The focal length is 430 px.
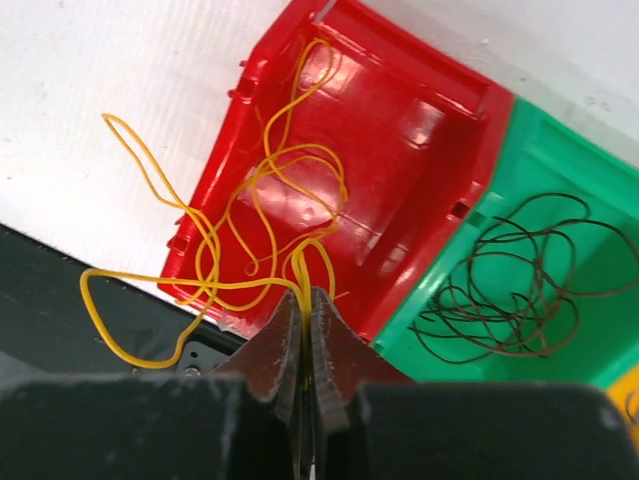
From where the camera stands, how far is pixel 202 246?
228mm

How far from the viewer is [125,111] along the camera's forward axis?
0.922ft

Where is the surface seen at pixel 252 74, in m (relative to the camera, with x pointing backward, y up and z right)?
(-0.189, 0.072, -0.030)

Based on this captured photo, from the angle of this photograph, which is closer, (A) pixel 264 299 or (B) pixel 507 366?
(A) pixel 264 299

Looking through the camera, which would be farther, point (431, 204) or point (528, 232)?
point (528, 232)

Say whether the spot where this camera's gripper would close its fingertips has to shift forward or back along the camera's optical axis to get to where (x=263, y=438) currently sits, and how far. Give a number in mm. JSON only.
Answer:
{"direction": "back", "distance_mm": 103}

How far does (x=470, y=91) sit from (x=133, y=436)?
224 millimetres

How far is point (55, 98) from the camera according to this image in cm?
28.3

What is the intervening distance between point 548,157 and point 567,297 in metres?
0.102

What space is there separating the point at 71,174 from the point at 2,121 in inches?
2.24

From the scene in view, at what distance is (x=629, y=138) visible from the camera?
0.253 m

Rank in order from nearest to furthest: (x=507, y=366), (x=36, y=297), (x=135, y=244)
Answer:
1. (x=507, y=366)
2. (x=135, y=244)
3. (x=36, y=297)

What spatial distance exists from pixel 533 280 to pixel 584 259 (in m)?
0.033

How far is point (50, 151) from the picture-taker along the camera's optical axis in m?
0.299

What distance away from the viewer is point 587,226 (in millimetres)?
267

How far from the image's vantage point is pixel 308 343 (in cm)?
9.9

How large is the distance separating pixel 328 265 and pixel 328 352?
211 mm

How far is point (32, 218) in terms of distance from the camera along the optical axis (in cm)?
32.3

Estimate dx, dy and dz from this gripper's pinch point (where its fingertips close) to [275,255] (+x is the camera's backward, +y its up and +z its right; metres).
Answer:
(-0.119, 0.010, -0.023)

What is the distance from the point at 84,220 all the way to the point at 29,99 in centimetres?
8.9

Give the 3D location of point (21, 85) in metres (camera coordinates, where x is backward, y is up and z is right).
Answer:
(-0.282, 0.103, -0.200)

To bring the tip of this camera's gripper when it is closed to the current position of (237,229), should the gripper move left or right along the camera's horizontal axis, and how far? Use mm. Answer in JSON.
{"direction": "left", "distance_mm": 45}

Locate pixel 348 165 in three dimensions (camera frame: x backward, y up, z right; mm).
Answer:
(-275, 47, 18)

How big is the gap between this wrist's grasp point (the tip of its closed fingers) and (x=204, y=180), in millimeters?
94

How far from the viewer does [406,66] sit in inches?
8.37

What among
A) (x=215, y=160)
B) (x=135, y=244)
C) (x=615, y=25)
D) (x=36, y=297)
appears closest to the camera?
(x=215, y=160)
